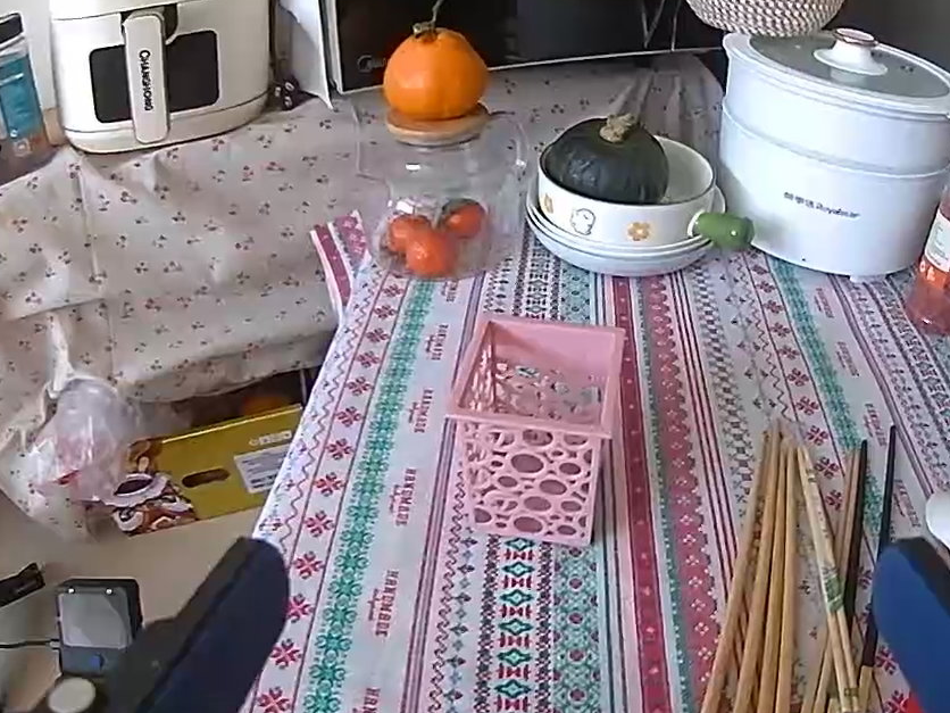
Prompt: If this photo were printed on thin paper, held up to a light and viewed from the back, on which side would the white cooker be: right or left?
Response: left

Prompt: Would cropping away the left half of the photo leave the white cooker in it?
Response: yes

